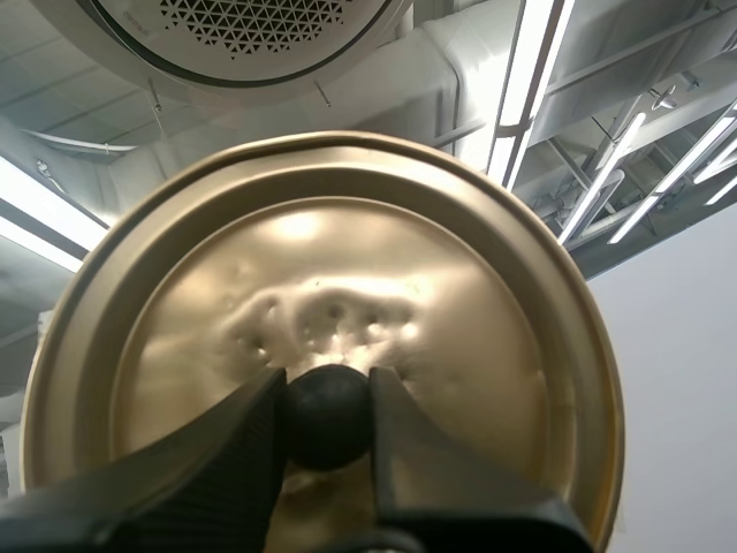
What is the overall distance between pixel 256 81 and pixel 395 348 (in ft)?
3.901

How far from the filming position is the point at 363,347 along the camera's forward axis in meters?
0.141

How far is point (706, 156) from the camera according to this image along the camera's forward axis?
3306 mm

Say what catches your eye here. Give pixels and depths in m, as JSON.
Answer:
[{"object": "gold lid", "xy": [324, 347], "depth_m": 0.140}]

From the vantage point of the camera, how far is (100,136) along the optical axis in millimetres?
1999

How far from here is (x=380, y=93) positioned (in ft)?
5.660

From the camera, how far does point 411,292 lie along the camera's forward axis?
0.145 m

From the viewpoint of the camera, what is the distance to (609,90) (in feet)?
6.883

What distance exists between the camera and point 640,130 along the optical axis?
262.9 centimetres

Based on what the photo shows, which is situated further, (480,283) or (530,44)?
(530,44)

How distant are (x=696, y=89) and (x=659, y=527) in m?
2.924

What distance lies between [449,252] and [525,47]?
150.9 centimetres

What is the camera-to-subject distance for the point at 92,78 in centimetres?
179.2

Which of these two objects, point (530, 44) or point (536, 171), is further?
point (536, 171)

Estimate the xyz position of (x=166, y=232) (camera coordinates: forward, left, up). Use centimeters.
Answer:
(13.7, 6.5, 1.3)

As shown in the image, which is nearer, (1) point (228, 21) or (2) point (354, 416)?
(2) point (354, 416)

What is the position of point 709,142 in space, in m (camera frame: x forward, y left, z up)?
(2.985, -2.245, 0.897)

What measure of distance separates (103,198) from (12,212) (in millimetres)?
974
